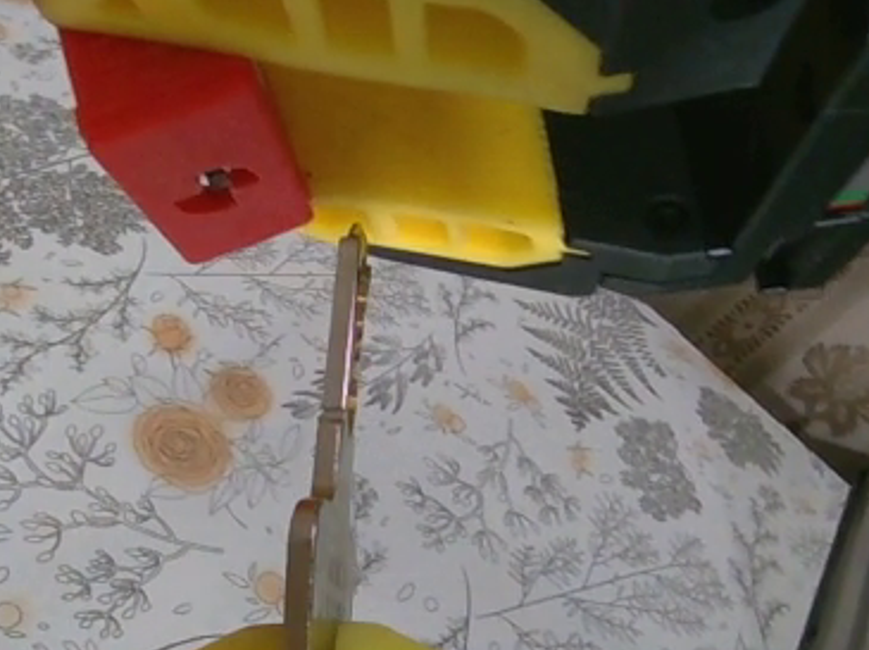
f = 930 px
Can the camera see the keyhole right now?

Yes.

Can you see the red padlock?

Yes.

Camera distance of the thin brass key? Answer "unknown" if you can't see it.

8.8 cm.

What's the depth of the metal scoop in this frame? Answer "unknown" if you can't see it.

unknown

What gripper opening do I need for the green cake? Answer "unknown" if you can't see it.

unknown

